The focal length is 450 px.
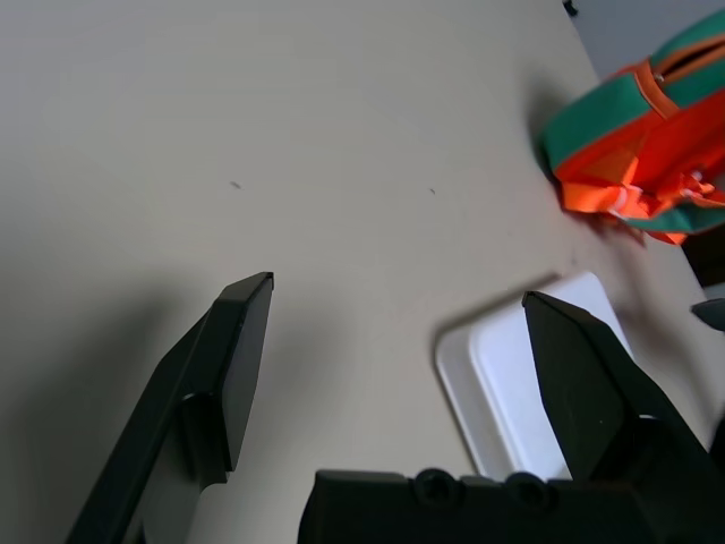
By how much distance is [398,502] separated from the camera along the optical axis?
62mm

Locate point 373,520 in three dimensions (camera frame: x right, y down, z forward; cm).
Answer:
(0.1, 3.4, 6.1)

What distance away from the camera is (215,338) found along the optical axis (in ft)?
0.292

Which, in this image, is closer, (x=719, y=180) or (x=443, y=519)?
(x=443, y=519)

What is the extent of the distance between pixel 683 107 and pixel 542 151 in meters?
0.122

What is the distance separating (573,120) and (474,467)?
1.120ft

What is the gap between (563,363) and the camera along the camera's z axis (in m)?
0.106

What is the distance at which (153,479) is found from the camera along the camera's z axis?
0.067 m

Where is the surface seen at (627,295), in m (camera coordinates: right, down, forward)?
(0.277, 0.022, 0.466)

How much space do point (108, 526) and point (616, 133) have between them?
0.447 meters

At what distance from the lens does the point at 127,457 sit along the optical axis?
67 millimetres

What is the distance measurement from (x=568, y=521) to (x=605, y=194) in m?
0.418

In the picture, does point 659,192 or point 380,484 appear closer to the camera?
point 380,484

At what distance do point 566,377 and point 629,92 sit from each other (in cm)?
38.7

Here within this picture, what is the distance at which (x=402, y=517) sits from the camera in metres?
0.061

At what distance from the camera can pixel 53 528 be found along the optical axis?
0.409 ft

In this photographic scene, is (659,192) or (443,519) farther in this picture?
(659,192)

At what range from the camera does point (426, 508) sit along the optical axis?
6.1 cm

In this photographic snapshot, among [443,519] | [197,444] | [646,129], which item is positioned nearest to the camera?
[443,519]

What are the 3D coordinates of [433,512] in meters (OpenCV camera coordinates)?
(0.010, 0.033, 0.061)

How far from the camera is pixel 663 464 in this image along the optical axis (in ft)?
0.254

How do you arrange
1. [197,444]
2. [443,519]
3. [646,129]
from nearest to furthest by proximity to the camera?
[443,519], [197,444], [646,129]
